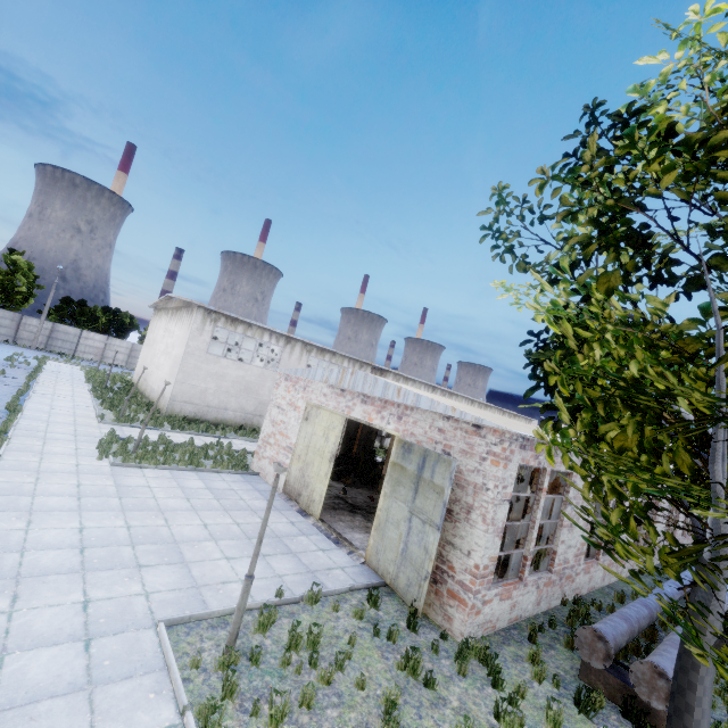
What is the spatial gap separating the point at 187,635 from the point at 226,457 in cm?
1166

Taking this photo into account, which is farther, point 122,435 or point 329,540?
point 122,435

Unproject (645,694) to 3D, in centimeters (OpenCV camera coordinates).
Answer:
(544, 639, 704)

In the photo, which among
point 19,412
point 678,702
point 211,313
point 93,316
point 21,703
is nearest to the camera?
point 678,702

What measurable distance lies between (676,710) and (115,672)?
7112mm

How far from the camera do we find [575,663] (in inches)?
346

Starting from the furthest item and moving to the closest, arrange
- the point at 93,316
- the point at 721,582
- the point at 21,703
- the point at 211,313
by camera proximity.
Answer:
1. the point at 93,316
2. the point at 211,313
3. the point at 21,703
4. the point at 721,582

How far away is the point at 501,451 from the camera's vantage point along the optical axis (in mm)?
8828

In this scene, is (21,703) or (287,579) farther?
(287,579)

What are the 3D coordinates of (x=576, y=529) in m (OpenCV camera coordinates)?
(7.06, 5.51, 12.12)

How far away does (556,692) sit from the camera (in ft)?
24.9

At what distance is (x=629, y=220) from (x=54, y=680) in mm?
8500

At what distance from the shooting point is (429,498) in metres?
9.49

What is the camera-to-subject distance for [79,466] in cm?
1264

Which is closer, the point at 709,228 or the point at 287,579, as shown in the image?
the point at 709,228

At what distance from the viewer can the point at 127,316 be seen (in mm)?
53812

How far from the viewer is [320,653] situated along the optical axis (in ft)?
22.7

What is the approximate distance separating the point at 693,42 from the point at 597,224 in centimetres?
329

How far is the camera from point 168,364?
2683 cm

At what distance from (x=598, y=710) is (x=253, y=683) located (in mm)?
6555

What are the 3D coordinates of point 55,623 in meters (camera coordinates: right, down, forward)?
(-5.09, 4.29, 6.00)

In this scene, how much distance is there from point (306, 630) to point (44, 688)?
388 centimetres

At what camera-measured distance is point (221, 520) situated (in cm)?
1143
